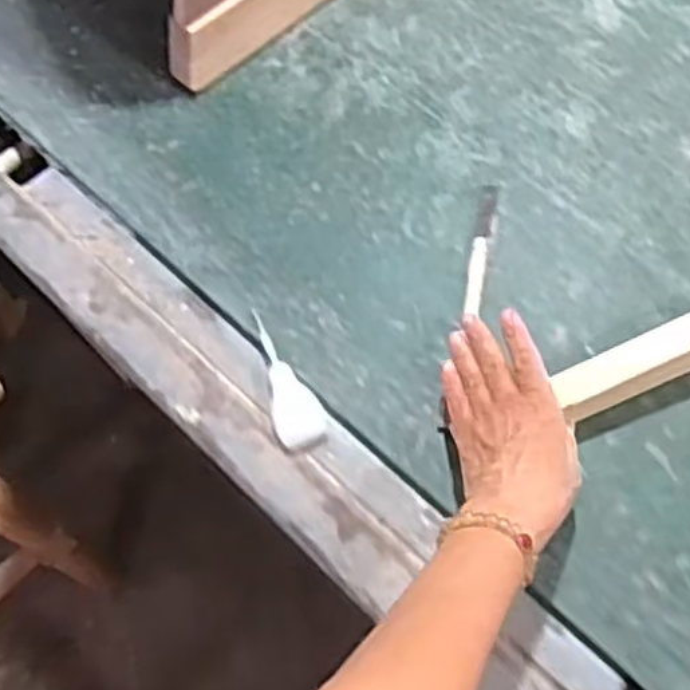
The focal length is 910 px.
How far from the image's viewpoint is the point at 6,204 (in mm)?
771

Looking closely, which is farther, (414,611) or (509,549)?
(509,549)

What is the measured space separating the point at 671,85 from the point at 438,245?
0.259 meters

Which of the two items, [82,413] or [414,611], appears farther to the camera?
[82,413]

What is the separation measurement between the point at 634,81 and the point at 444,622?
20.60 inches

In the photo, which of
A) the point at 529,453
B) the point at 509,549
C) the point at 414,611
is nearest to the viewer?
the point at 414,611

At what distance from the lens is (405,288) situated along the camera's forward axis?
2.285ft

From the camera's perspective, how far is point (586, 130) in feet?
2.422

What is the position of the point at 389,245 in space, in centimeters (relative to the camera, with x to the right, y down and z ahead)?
(3.6, -8.0, 71.3)

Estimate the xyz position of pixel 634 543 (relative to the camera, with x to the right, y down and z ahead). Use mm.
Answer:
(190, 128, 591)

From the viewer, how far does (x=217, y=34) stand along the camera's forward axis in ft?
2.504

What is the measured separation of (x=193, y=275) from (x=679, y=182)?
1.298ft

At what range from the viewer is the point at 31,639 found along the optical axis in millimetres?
1264

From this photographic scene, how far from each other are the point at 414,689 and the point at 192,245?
1.430 feet

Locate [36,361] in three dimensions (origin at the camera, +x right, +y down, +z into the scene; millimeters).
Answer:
(-471, 19, 1459)

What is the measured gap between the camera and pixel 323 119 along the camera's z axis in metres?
0.772

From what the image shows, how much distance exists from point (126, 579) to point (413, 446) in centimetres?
81.5

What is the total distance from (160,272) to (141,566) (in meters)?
0.727

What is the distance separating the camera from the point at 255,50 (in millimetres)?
798

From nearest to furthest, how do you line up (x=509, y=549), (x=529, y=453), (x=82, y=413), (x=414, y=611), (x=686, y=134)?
(x=414, y=611), (x=509, y=549), (x=529, y=453), (x=686, y=134), (x=82, y=413)

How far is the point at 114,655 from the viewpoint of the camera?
1.282 metres

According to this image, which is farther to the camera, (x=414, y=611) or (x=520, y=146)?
(x=520, y=146)

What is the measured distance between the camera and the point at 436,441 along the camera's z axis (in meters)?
0.639
